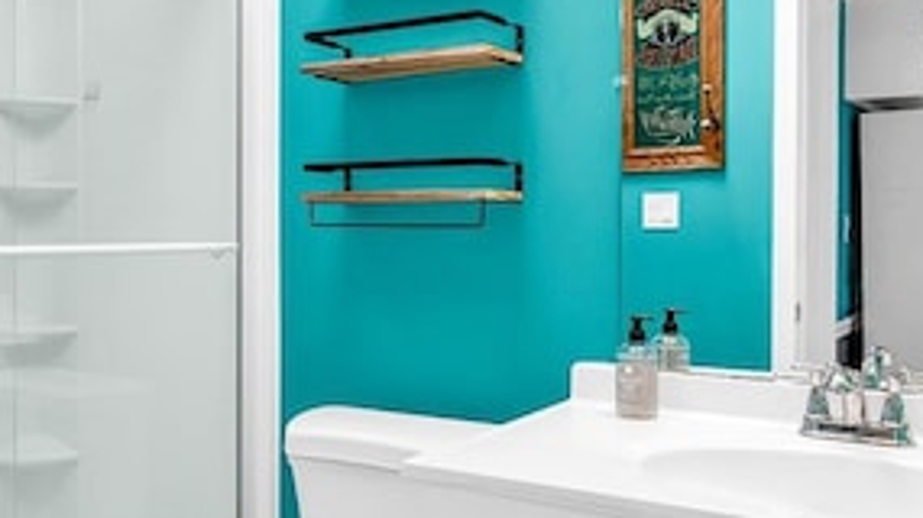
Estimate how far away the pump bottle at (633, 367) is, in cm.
166.7
